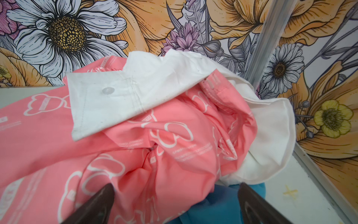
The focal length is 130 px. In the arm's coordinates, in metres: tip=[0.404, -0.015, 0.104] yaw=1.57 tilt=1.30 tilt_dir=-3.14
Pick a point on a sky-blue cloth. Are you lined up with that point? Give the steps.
Sky-blue cloth: at (219, 203)
Going straight down, the gripper lands at: (174, 200)
Gap right in the picture ~ 0.043 m
Gap up in the picture ~ 0.002 m
Picture right, in the arm's axes = (cos(yaw), sin(yaw)) = (cos(1.57), sin(1.57)) = (0.001, 1.000)
Picture up, in the arm's axes = (-sin(yaw), cos(yaw)) = (-1.000, 0.001)
Move = gap right * picture right + gap up * picture up = 0.043 * (0.001, 1.000) + 0.002 * (-1.000, 0.001) = (-0.002, 0.043) m
New position = tip + move = (0.404, -0.015) + (-0.002, 0.043) = (0.402, 0.028) m
Length of the move = sqrt((-0.002)**2 + 0.043**2) = 0.043 m
Lined up (within 0.02 m)? 0.043 >= 0.02, so no
